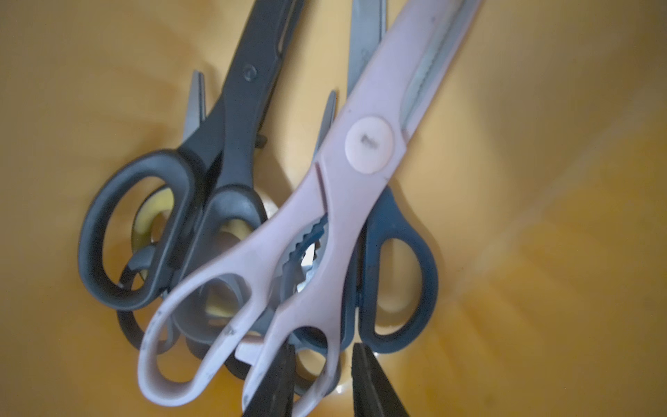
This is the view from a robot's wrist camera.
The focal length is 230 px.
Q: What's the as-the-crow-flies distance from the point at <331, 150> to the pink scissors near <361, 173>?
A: About 1.2 cm.
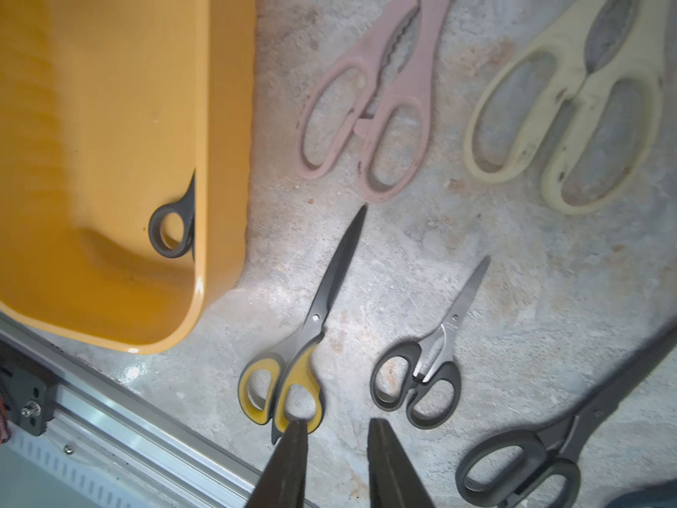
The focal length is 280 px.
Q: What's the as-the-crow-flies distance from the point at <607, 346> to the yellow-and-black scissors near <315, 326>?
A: About 17.8 cm.
